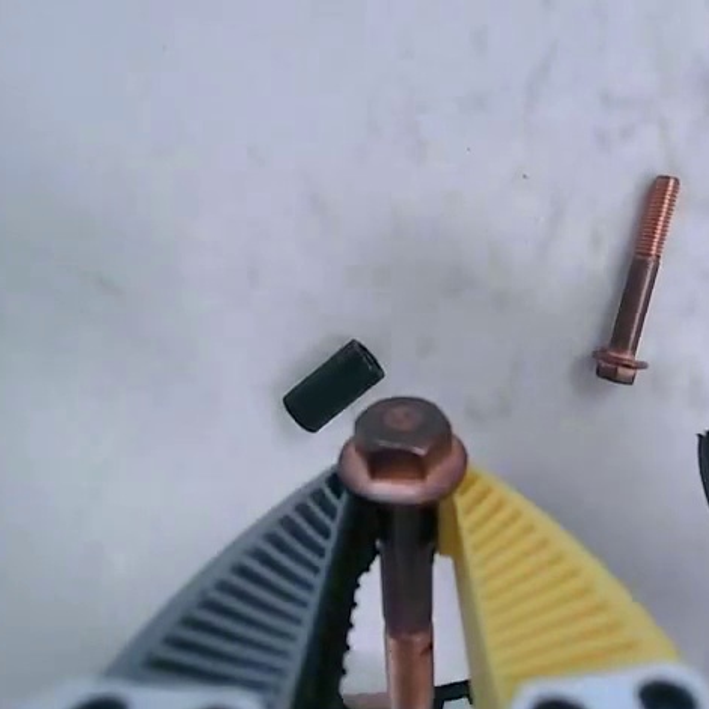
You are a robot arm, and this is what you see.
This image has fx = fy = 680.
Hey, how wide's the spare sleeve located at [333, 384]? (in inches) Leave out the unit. 0.7
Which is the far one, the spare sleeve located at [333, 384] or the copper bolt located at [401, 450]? spare sleeve
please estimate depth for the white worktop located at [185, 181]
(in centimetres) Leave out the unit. 24.3
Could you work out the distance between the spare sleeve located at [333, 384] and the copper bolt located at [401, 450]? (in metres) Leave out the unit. 0.133
